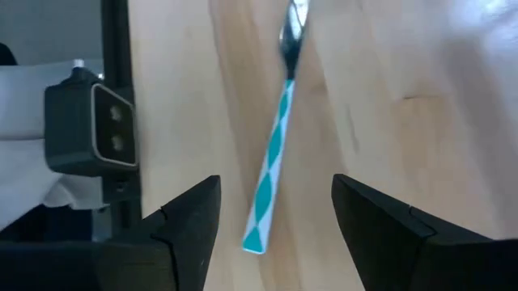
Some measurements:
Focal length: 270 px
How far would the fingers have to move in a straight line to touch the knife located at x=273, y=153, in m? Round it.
Looks like 0.07 m.
